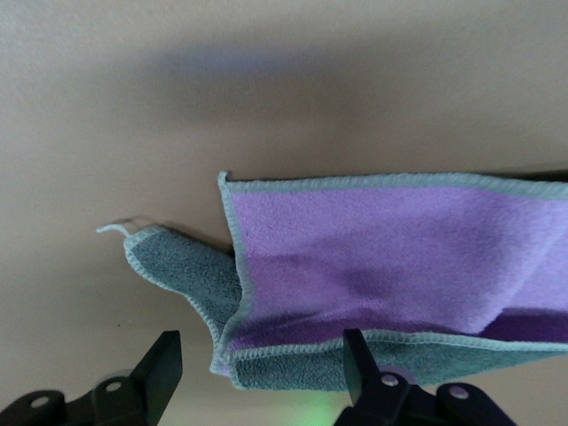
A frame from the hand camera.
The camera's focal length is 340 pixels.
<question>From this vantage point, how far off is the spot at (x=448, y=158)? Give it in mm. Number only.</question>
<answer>143</answer>
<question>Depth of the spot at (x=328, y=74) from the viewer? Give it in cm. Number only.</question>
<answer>13</answer>
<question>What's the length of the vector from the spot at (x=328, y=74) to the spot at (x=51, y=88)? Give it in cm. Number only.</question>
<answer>12</answer>
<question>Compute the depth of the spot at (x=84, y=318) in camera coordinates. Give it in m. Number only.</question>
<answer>0.23</answer>
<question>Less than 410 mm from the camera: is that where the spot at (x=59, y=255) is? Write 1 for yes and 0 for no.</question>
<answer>1</answer>
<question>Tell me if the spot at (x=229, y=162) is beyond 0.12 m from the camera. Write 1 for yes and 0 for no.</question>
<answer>1</answer>
